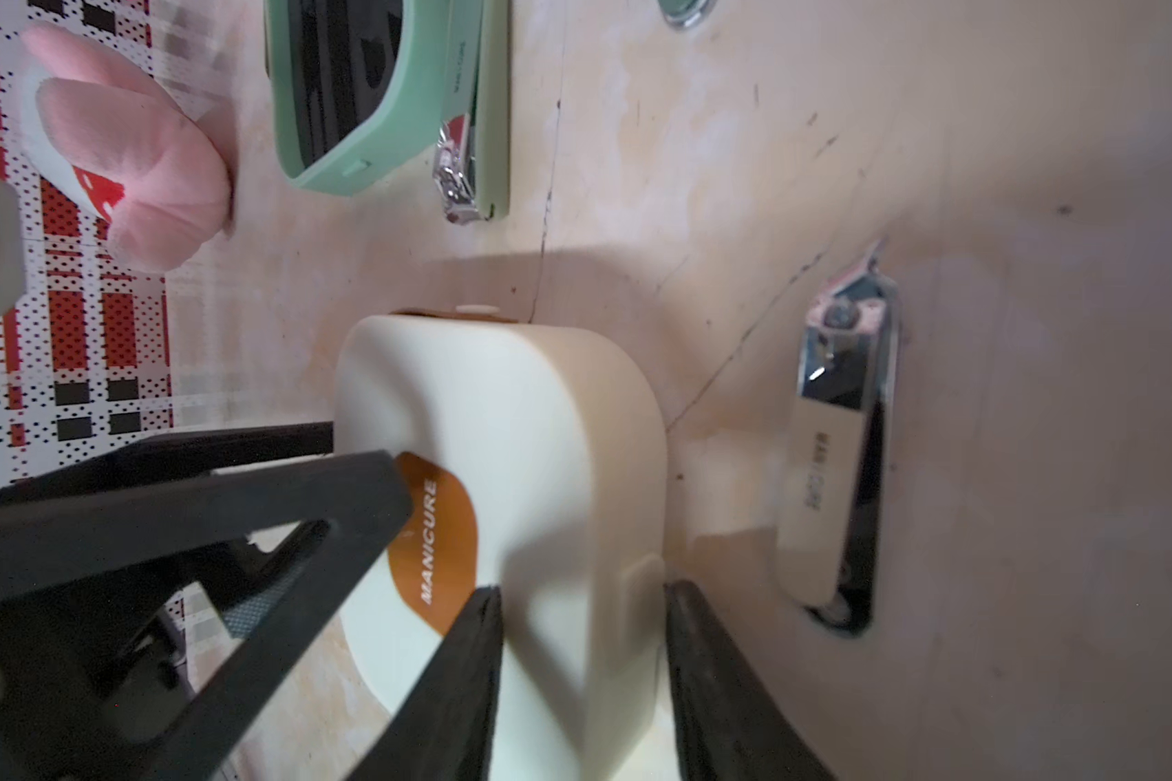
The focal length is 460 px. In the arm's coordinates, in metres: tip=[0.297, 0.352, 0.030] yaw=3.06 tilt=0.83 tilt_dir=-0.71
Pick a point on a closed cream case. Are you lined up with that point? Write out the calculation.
Closed cream case: pixel (522, 420)
Where the gripper would land if lowered vertically: (576, 628)
Offset right in the picture ≈ -0.006 m
Offset up in the picture ≈ 0.041 m
Picture right, in the arm's axes = (cos(yaw), sin(yaw)) = (cos(3.06), sin(3.06)) = (-0.997, 0.082)
Picture up, in the arm's axes = (-sin(yaw), cos(yaw)) = (-0.082, -0.997)
Move = offset right * picture right + offset up * picture up = -0.006 * (-0.997, 0.082) + 0.041 * (-0.082, -0.997) = (0.003, -0.041) m
Target = tip + move = (0.297, 0.352) + (0.003, -0.041) = (0.300, 0.311) m
Distance to move = sqrt(0.003^2 + (-0.041)^2) = 0.041 m
Lined up (within 0.02 m)? 0.041 >= 0.02, so no
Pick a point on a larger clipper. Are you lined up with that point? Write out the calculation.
Larger clipper: pixel (839, 457)
Where the gripper would land if lowered vertically: (576, 628)
Offset right in the picture ≈ 0.043 m
Offset up in the picture ≈ 0.037 m
Picture right, in the arm's axes = (cos(yaw), sin(yaw)) = (cos(3.06), sin(3.06)) = (-0.997, 0.082)
Picture up, in the arm's axes = (-sin(yaw), cos(yaw)) = (-0.082, -0.997)
Move = offset right * picture right + offset up * picture up = 0.043 * (-0.997, 0.082) + 0.037 * (-0.082, -0.997) = (-0.046, -0.033) m
Target = tip + move = (0.297, 0.352) + (-0.046, -0.033) = (0.251, 0.319) m
Distance to move = sqrt((-0.046)^2 + (-0.033)^2) = 0.057 m
Lined up (within 0.02 m)? 0.057 >= 0.02, so no
